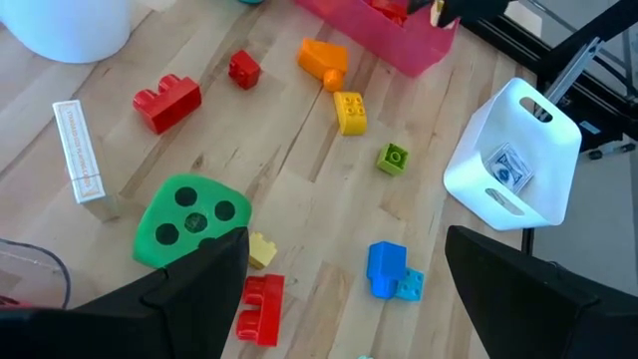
distance camera the surface at column 441, row 337
(in centimetres) Return JSON.
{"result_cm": 38.0}
Of the surface at column 426, row 252 and the green die at column 189, row 216, is the latter farther from the camera? Return JSON.
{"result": false}
Depth reading at the surface at column 330, row 72? (in centimetres) Return JSON.
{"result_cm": 42.5}
